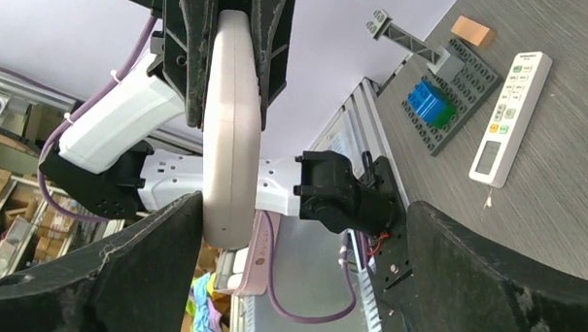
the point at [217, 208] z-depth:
5.0 in
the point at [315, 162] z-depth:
20.8 in
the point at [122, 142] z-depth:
17.2 in
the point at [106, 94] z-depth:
16.5 in
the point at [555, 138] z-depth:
15.6 in
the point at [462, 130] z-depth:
20.3 in
